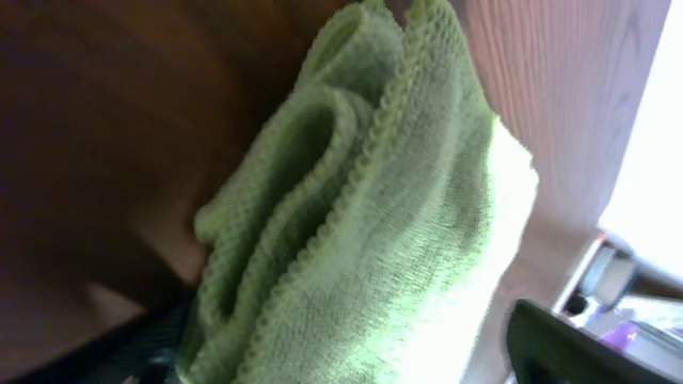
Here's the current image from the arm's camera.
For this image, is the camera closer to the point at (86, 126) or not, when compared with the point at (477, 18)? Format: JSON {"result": true}
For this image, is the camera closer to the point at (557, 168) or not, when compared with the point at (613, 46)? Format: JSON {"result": false}
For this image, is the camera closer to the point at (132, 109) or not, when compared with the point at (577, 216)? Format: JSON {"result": true}
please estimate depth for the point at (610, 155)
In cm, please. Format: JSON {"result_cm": 49.4}
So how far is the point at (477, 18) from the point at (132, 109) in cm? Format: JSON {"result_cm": 12.2}
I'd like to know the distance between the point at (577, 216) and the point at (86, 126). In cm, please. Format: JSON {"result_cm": 62.7}
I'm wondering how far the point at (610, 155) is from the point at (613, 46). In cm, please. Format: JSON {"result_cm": 29.2}
